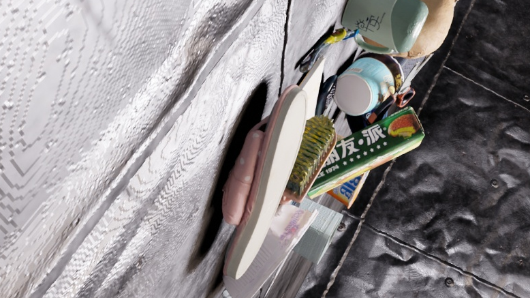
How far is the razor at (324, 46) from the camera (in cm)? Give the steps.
Edge pixels: (301, 72), (356, 29)
Actual size parallel to the image plane ≈ 9.3 cm
Apparent size = √((356 - 301)² + (72 - 29)²) = 70 px
Focal length ≈ 630 px
Distance from the camera = focal length × actual size / apparent size = 630 × 9.3 / 70 = 83.7 cm
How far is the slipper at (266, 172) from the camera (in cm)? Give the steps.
Edge pixels: (297, 87), (239, 278)
Actual size parallel to the image plane ≈ 23.7 cm
Apparent size = √((297 - 239)² + (278 - 87)²) = 200 px
Distance from the camera = focal length × actual size / apparent size = 630 × 23.7 / 200 = 74.7 cm
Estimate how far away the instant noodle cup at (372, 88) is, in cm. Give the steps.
Edge pixels: (337, 105), (398, 62)
Actual size parallel to the image plane ≈ 13.6 cm
Apparent size = √((398 - 337)² + (105 - 62)²) = 75 px
Distance from the camera = focal length × actual size / apparent size = 630 × 13.6 / 75 = 114.2 cm
